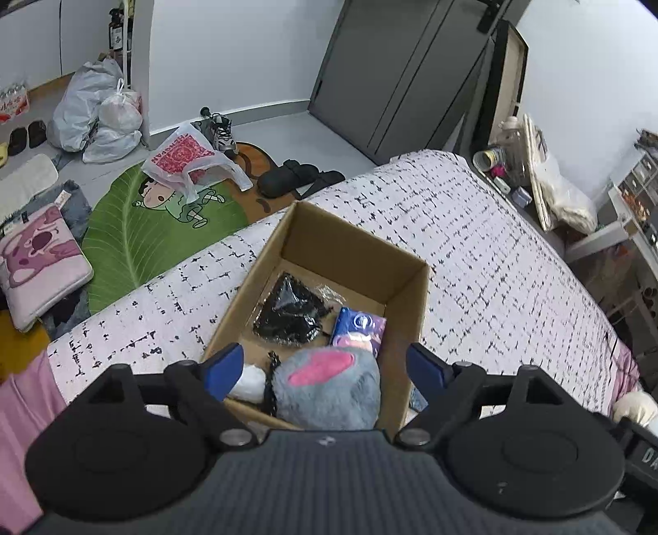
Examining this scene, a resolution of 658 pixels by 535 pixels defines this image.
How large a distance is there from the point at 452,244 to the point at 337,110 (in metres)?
1.23

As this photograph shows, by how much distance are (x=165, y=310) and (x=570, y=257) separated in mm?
995

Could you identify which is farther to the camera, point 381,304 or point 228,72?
point 228,72

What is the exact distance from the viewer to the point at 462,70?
89.5 centimetres

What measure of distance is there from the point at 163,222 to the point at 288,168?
477 mm

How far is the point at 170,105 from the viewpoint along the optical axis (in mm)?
933

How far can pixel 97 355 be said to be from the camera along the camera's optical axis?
222 mm

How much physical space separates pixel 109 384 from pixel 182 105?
4.081 feet

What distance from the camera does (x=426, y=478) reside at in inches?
1.81

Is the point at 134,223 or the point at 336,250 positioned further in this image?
the point at 134,223

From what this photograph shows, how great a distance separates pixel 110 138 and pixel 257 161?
607mm

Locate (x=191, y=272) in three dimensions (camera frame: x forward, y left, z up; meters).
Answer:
(0.307, 0.144, 0.003)

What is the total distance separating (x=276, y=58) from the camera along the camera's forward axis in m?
1.09

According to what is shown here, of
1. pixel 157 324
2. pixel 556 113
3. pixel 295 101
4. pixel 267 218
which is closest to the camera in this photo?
pixel 157 324

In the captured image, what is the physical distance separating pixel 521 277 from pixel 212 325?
517 millimetres

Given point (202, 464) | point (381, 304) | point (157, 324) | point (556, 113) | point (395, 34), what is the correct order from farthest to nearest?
point (395, 34), point (556, 113), point (381, 304), point (157, 324), point (202, 464)

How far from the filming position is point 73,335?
0.23 m

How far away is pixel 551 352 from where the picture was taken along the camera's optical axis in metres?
0.40

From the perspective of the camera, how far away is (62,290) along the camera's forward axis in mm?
561

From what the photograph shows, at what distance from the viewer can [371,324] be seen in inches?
11.91

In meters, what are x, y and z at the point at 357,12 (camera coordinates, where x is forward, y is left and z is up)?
(1.018, -0.144, 1.205)

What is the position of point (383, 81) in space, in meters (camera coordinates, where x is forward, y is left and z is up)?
(1.154, -0.255, 0.862)

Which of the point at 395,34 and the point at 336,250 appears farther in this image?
the point at 395,34
